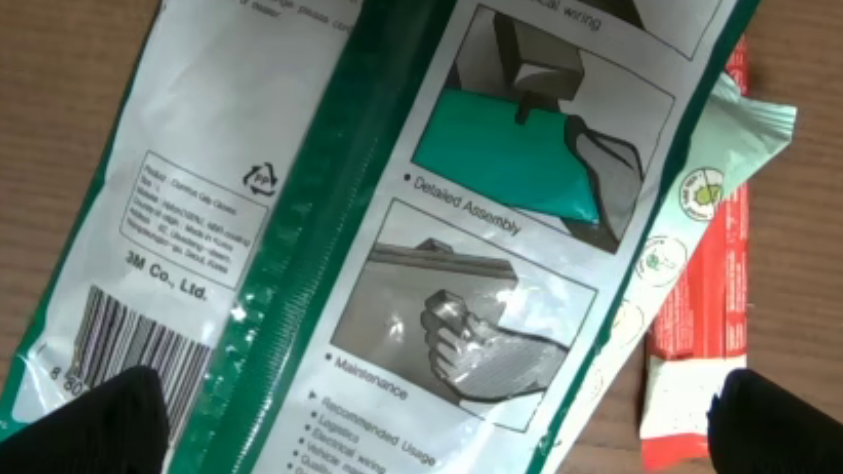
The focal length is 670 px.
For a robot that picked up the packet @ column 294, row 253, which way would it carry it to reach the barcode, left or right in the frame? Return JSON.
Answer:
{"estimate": "left"}
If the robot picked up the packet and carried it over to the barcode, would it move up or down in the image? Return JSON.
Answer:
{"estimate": "down"}
